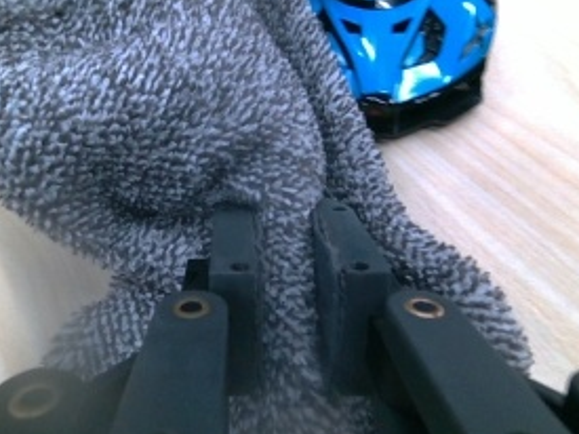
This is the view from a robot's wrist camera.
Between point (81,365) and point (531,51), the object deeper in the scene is point (531,51).
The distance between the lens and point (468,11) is 5 in.
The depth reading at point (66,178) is 3 in.
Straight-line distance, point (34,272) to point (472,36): 6 in.
